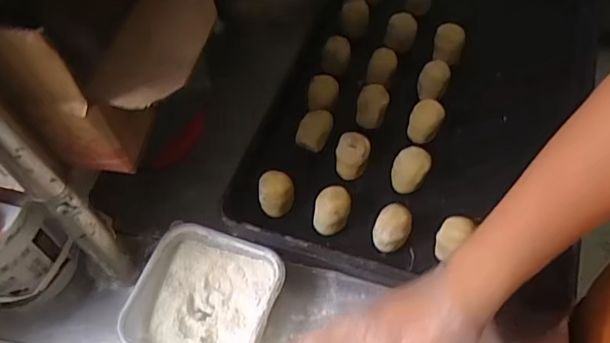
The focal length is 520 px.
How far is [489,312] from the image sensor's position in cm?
42.0

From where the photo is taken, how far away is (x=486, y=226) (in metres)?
0.434

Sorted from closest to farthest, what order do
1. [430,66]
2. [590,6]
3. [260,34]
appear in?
[430,66]
[590,6]
[260,34]

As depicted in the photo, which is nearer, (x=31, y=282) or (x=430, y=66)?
(x=31, y=282)

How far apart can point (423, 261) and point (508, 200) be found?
193 mm

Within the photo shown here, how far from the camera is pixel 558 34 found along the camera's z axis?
785 mm

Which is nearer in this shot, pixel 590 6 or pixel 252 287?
pixel 252 287

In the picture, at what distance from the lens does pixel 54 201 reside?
1.614ft

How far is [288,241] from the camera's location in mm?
597

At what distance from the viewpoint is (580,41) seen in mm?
755

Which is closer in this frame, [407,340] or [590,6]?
[407,340]

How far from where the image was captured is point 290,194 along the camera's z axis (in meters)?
0.628

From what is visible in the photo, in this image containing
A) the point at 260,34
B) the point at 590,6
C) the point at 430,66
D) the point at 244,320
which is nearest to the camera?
the point at 244,320

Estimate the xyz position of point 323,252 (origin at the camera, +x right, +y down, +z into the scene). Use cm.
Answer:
(2.1, 9.2, 59.1)

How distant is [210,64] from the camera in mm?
918

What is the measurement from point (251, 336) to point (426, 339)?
0.236 m

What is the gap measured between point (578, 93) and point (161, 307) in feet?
2.065

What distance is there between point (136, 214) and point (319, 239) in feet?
0.885

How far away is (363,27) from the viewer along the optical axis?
0.849 meters

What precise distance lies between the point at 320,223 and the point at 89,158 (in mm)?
261

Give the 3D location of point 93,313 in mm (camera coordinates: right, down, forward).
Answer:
(-271, 183, 665)

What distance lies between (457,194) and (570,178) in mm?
245

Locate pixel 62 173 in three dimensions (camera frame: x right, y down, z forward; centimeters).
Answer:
(-23.1, 0.2, 49.5)
